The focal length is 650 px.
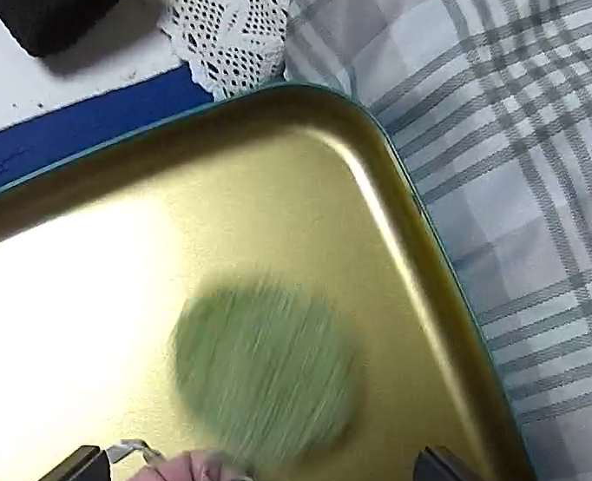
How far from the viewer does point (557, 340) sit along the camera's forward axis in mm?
217

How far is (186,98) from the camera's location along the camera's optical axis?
273mm

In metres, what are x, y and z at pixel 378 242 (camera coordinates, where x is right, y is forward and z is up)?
(0.033, 0.258, -0.001)

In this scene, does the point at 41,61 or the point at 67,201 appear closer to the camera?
the point at 67,201

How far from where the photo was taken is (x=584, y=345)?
212 millimetres

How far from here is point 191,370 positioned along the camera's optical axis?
0.785 feet

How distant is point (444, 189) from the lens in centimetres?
23.6

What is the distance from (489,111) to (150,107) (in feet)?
0.459

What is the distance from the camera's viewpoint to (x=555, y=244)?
21.8 cm

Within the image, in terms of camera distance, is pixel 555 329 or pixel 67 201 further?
pixel 67 201

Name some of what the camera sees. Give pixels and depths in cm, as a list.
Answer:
- plaid bedspread [562, 1]: 21.8 cm
- gold tray [51, 297]: 23.7 cm

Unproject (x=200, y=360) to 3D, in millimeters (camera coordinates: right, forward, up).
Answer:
(-36, 240, -45)

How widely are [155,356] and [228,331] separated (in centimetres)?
3.0

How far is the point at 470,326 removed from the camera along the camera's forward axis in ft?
0.774

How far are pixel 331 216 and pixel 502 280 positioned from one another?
0.235 ft

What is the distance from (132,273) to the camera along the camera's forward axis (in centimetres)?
24.4

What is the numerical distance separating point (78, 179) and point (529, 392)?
0.617 ft

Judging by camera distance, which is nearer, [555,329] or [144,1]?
[555,329]
